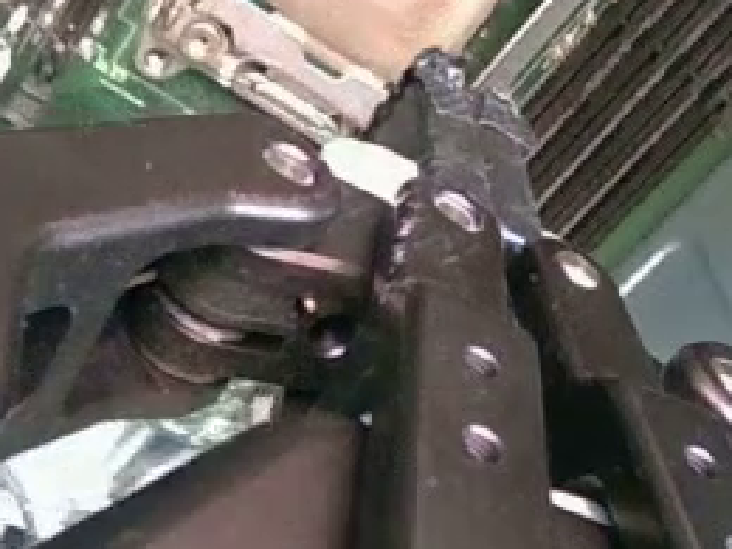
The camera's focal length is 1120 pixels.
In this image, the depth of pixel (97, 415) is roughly 102 mm.
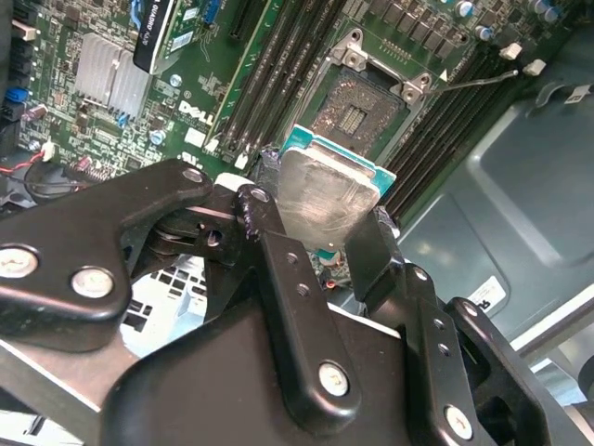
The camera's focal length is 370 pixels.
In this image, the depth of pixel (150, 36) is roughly 174 mm.
